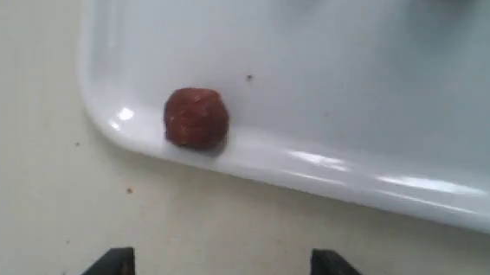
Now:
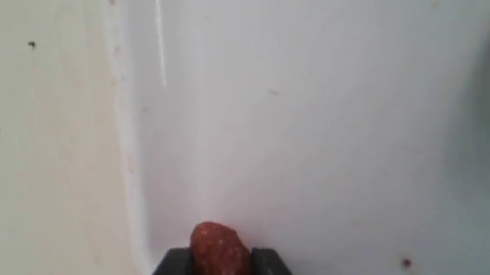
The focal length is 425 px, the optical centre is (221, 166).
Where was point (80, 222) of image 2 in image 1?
[44, 92]
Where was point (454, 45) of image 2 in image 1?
out of view
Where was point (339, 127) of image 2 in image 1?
[216, 17]
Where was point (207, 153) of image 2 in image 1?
[139, 34]
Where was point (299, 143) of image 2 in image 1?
[194, 27]
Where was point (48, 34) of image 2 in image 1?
out of view
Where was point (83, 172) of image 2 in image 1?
[52, 52]
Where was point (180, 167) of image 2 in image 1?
[121, 43]
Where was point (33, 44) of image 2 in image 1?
out of view
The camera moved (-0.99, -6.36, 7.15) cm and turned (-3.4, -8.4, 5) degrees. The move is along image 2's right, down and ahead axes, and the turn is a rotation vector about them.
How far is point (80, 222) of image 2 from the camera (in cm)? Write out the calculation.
Match in image 1: (44, 92)
Lens distortion: small
Corrected for the turn = (44, 92) rotated by (3.4, 8.4, -5) degrees = (105, 83)
Shift in y = 83 - 222 = -139 px
Pixels from centre = 83 - 166 = -83 px
Depth = (focal length · move down - pixels from centre · move ahead) / shift = (425 · (-6.36) - (-83) · 7.15) / (-139) = (-2703 - (-593.45)) / (-139) = -2109.55 / (-139) = 15.2 cm
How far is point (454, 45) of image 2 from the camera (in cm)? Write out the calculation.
Match in image 1: out of view, so can't triangulate
Depth by eye ≈ 8.5 cm
